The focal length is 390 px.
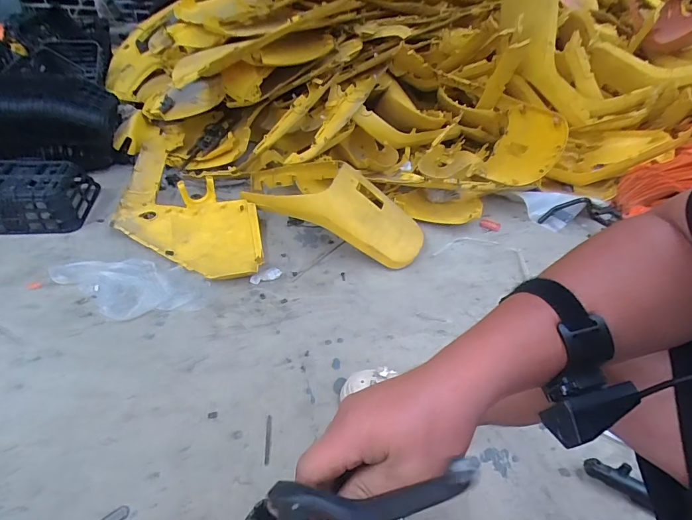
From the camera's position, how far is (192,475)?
68.8cm

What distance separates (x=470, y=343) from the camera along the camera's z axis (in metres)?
0.29

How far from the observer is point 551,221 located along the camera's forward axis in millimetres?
1413

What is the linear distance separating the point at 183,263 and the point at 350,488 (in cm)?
95.0

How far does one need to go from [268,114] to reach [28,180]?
32.39 inches

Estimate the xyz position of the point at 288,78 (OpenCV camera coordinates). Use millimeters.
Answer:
(-223, -706, 1503)

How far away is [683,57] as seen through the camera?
1.85 metres

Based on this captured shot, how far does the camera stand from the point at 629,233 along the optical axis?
1.014 ft

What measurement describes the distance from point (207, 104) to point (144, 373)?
109.3 cm

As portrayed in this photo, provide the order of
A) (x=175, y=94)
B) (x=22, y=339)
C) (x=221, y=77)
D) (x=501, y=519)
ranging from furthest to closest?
1. (x=175, y=94)
2. (x=221, y=77)
3. (x=22, y=339)
4. (x=501, y=519)

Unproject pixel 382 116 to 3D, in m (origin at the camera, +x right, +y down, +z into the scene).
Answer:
(0.144, -0.570, 1.534)

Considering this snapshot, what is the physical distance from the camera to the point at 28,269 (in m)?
1.03

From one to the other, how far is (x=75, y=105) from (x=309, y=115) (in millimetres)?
775

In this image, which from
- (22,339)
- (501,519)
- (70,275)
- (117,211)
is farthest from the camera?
(117,211)

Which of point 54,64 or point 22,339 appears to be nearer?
point 22,339

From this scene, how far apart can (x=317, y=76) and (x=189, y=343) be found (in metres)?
1.08

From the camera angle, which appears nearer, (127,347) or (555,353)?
(555,353)

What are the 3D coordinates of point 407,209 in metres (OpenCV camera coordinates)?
(0.211, -0.172, 1.326)

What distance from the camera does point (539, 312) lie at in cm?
28.7

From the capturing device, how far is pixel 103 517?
634 millimetres

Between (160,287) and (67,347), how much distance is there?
234mm

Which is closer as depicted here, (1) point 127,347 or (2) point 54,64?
(1) point 127,347

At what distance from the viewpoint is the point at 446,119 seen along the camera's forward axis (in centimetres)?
155.1
